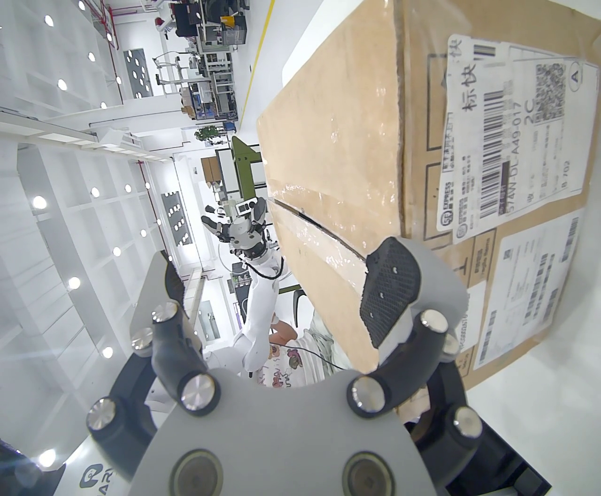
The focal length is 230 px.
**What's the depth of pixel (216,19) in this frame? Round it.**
Roughly 11 feet.

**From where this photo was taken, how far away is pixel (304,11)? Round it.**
Roughly 5 feet.

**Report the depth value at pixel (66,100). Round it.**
Roughly 13 feet.

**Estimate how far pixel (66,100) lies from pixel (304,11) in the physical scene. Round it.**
Roughly 17 feet.

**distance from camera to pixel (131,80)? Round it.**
Roughly 18 feet.

